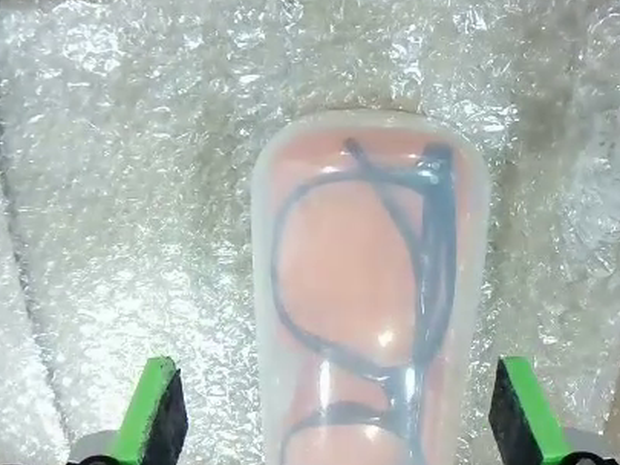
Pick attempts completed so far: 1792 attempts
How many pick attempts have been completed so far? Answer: 1792 attempts have been completed so far.
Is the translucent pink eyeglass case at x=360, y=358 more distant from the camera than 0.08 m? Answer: Yes.
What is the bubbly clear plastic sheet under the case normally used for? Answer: It is normally used to cushion fragile things during packing and shipping.
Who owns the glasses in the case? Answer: Can't tell from the photo.
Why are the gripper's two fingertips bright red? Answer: They aren't red; the gripper's fingertips are green and black.
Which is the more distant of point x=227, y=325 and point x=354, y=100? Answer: Point x=227, y=325.
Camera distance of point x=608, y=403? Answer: 0.153 m.
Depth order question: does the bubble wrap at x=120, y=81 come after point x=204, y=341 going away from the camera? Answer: No.
